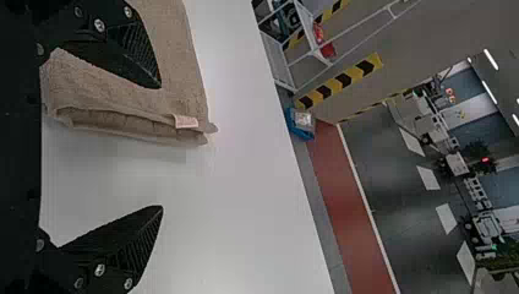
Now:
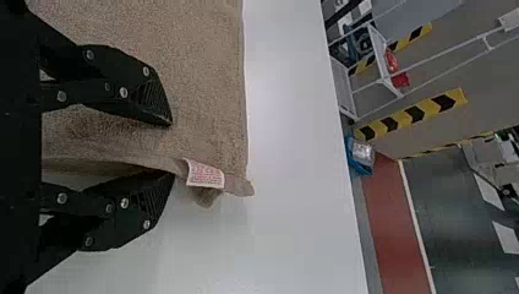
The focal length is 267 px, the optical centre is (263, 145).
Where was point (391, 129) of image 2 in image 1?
[325, 96]
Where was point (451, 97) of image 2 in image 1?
[370, 62]
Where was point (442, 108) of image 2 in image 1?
[365, 72]
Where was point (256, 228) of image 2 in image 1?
[224, 161]
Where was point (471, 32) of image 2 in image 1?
[379, 3]
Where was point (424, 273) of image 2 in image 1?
[366, 217]
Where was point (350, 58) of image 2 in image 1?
[282, 33]
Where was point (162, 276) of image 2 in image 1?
[169, 190]
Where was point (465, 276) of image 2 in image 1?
[399, 213]
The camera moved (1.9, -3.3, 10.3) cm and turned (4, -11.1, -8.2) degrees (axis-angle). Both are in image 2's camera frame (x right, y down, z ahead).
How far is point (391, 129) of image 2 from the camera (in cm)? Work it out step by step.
Match in image 1: (325, 96)
Lens distortion: small
Corrected for the turn = (325, 96) rotated by (-4, 11.1, 8.2) degrees = (387, 126)
Shift in x = 387 - 391 = -4 px, too small to triangulate
Depth by eye ≈ 206.6 cm
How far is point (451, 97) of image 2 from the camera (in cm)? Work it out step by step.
Match in image 1: (370, 62)
Lens distortion: small
Corrected for the turn = (370, 62) rotated by (-4, 11.1, 8.2) degrees = (444, 96)
Shift in x = 444 - 451 = -7 px, too small to triangulate
Depth by eye ≈ 176.1 cm
